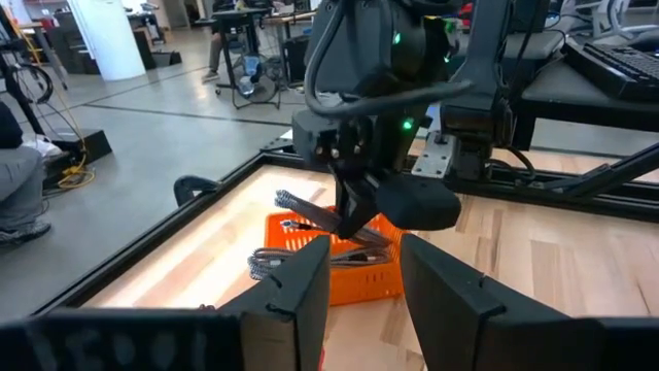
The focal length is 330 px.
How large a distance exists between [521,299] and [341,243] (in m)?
0.343

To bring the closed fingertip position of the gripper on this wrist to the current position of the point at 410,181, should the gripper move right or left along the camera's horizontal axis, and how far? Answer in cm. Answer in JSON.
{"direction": "right", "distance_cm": 5.2}

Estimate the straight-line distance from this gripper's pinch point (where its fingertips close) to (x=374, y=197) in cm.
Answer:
17.6

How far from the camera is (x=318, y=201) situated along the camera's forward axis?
510mm

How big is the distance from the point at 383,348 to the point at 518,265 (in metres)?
0.188

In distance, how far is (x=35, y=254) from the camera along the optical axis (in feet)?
5.918

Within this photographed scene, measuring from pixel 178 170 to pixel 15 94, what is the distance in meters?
1.329

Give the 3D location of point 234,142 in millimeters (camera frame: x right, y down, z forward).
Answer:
(-841, -389, 2860)

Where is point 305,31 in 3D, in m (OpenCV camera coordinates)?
(-0.323, -1.876, 3.980)

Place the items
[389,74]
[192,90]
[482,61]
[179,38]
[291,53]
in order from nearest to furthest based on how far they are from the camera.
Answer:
[389,74]
[482,61]
[291,53]
[192,90]
[179,38]

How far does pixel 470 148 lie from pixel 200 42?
249.73 inches

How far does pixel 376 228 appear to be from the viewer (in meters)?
0.406

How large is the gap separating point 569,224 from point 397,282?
0.845ft

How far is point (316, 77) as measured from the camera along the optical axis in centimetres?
21.8

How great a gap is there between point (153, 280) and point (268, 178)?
25.0cm

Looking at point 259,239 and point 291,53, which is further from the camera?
point 291,53

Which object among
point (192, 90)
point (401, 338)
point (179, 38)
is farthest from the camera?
point (179, 38)

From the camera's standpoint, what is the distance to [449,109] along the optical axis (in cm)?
44.3

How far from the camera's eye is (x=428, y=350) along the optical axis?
3.24 inches

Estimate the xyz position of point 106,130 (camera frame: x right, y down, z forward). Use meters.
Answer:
(-2.300, -0.588, 3.366)

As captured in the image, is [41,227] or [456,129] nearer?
[456,129]

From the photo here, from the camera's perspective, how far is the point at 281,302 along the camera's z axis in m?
0.063

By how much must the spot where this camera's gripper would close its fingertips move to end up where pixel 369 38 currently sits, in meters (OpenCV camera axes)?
(0.012, -0.108, 0.088)

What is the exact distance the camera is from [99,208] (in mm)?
2143

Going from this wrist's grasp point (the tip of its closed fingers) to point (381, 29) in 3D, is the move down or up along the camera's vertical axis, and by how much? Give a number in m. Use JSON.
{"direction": "up", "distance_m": 0.111}

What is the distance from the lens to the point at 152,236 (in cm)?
43.8
